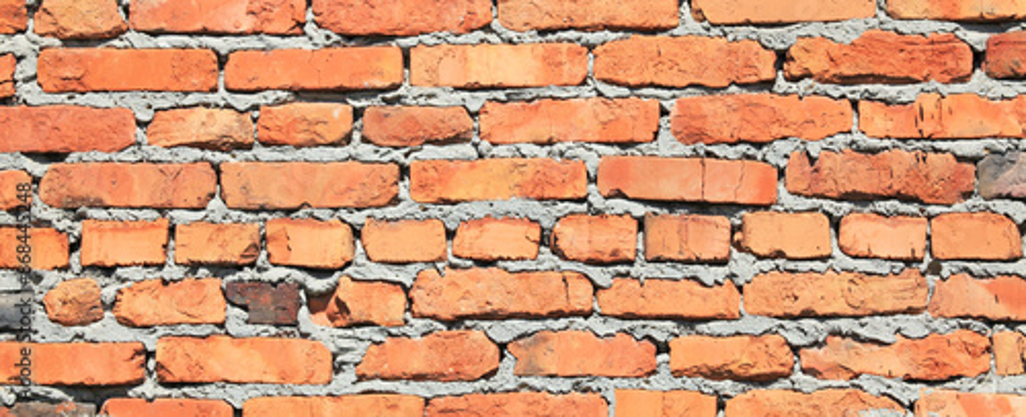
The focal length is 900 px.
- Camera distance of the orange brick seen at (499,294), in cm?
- 121 cm
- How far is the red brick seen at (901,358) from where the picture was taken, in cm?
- 121 cm
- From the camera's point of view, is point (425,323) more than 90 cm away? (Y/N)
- Y
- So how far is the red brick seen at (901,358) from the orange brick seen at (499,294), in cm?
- 55 cm
